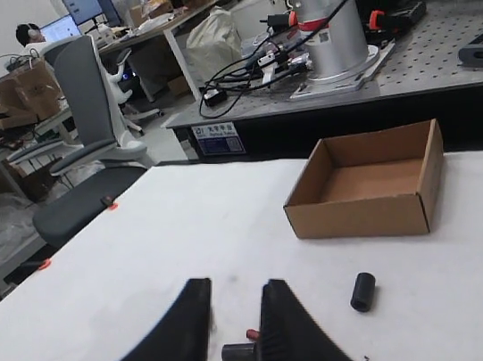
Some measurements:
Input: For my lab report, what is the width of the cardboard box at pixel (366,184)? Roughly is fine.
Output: 16 cm.
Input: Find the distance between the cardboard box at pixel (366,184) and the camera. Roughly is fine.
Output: 56 cm.
